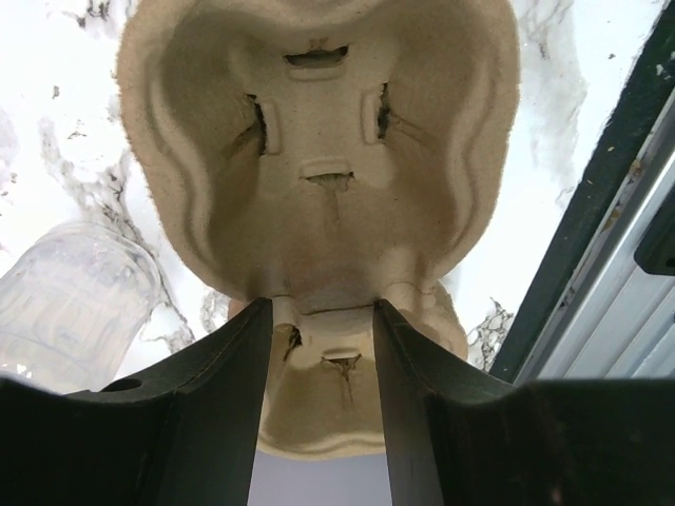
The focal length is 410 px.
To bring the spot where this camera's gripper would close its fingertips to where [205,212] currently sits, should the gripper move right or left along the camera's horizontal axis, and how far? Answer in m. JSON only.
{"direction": "left", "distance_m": 0.035}

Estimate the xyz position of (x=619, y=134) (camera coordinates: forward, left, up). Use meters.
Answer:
(0.199, -0.136, 0.060)

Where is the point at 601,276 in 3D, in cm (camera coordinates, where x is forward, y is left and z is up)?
(23.9, -15.2, -1.1)

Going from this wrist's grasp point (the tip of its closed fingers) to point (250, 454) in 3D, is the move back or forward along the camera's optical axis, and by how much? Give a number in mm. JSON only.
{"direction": "back", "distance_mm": 44}

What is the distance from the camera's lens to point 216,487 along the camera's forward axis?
7.8 centimetres

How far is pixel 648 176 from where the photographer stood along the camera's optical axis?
0.205 meters

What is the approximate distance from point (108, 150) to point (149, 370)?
0.467ft

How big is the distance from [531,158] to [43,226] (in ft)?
0.806

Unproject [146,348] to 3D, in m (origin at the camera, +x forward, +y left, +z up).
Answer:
(0.271, 0.128, -0.060)

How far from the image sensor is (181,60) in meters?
0.106

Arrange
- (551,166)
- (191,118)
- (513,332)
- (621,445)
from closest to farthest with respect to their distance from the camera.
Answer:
1. (621,445)
2. (191,118)
3. (551,166)
4. (513,332)

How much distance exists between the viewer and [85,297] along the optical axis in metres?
0.185

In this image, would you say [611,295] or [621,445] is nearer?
[621,445]

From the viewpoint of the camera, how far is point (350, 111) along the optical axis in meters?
0.147

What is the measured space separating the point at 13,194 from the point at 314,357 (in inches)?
6.69

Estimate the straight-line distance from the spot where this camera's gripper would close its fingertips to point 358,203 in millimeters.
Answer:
42

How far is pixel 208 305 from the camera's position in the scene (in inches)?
9.75

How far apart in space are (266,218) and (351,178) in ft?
0.121

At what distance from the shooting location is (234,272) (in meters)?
0.144

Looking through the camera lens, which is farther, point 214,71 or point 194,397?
point 214,71

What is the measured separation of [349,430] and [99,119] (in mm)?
181

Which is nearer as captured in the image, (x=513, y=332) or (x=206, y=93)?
(x=206, y=93)

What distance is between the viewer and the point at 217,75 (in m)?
0.124

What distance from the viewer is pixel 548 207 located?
0.207 metres

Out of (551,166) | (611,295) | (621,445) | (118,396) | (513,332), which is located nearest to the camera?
(621,445)

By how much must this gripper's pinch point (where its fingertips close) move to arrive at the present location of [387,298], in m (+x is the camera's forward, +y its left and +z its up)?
(0.001, -0.024, 0.004)
